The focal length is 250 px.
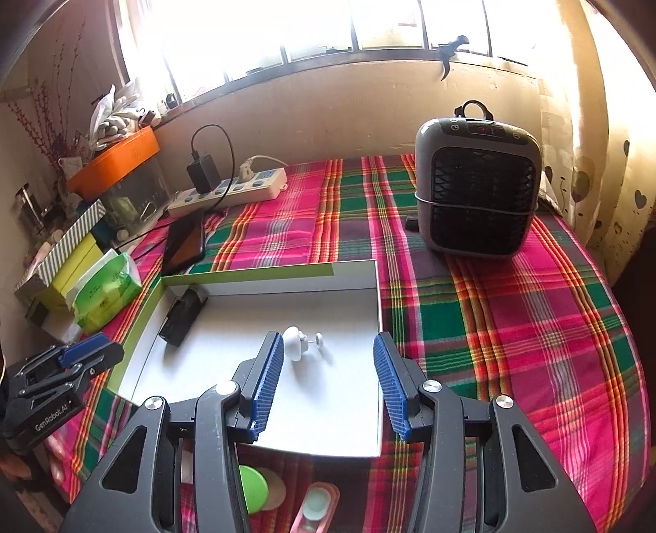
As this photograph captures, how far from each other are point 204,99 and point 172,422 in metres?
0.611

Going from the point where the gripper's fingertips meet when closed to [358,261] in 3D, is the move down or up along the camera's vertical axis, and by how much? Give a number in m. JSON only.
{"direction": "up", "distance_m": 0.048}

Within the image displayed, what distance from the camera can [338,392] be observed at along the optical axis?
166 mm

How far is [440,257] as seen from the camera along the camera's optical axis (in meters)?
0.237

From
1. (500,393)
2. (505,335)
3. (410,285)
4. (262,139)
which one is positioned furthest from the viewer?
(262,139)

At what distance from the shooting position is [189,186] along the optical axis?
1.845ft

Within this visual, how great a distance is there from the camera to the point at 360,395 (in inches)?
6.35

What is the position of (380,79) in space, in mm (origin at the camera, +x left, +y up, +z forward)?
(-102, 369, 363)

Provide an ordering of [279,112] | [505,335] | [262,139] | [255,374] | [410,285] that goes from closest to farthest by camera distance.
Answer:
[255,374], [505,335], [410,285], [279,112], [262,139]

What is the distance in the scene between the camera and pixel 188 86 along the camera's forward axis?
15.90 inches

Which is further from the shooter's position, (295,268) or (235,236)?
(235,236)

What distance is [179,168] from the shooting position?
1.733 feet

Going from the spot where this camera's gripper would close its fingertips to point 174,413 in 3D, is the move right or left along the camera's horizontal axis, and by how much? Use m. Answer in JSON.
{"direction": "left", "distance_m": 0.052}

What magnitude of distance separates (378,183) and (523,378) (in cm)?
33.0

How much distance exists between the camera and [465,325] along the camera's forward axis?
7.12 inches

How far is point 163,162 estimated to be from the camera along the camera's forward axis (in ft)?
1.674

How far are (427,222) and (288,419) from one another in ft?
0.660

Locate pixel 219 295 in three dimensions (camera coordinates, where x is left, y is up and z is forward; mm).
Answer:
(116, -22, 256)

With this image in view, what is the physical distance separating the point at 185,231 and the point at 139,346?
0.224m

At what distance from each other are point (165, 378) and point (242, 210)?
0.930 ft

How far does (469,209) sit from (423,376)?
165 millimetres

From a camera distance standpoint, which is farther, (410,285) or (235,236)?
(235,236)

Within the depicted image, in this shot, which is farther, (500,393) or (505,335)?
(505,335)

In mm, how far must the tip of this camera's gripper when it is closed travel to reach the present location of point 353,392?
60

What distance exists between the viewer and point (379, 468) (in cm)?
12.3

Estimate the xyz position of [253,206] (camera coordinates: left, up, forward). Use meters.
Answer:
(0.119, 0.112, 0.388)

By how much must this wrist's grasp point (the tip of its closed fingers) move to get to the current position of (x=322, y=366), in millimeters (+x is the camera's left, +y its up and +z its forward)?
(4, -33, 53)
